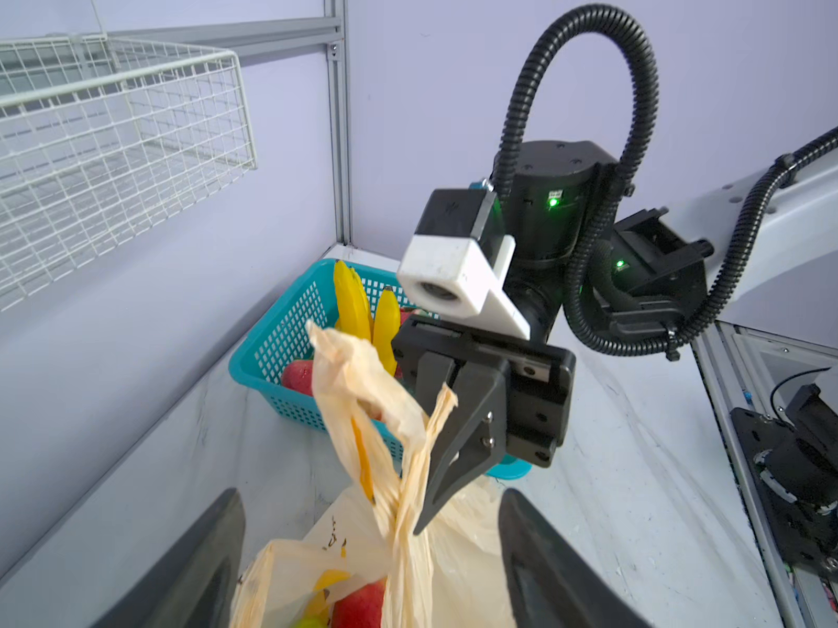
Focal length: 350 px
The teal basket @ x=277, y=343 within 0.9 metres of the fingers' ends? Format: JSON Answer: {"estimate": true}
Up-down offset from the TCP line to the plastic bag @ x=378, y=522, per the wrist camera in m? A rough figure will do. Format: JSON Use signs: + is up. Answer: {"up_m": -0.05}
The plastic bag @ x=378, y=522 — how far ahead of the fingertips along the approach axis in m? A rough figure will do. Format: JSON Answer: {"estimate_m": 0.03}
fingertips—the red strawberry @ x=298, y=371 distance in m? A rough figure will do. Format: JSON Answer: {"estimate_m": 0.37}
